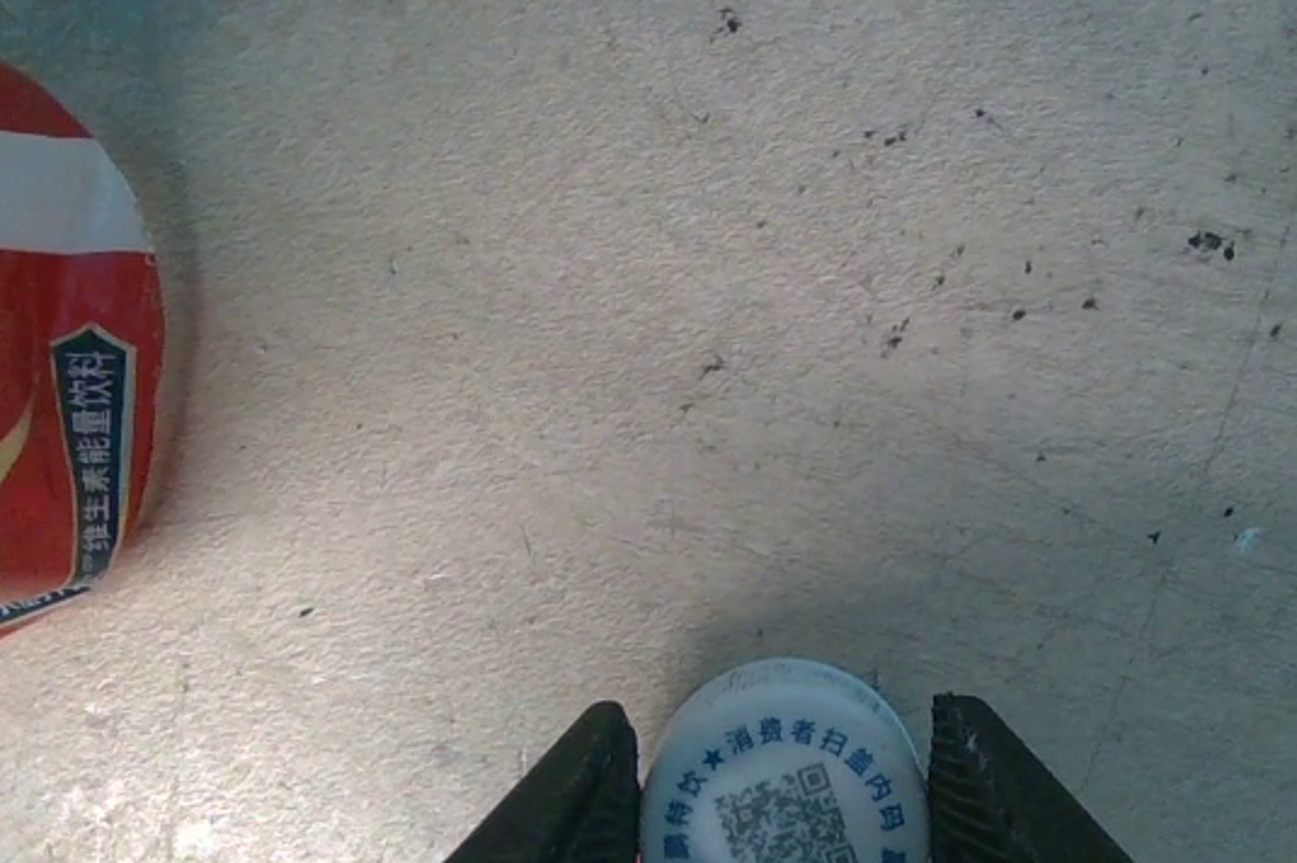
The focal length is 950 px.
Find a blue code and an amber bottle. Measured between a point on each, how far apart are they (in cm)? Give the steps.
Blue code: pixel (784, 820), depth ≈ 9.1 cm
Amber bottle: pixel (56, 432), depth ≈ 9.0 cm
Offset across the image ≈ 7.9 cm
Depth offset = 9.1 − 9.0 = 0.1 cm
Total distance = √(offset across the image² + depth offset²) = √(7.9² + 0.1²) = 7.9 cm
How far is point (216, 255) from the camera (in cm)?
11.1
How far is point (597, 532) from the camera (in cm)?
10.7
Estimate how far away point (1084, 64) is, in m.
0.111
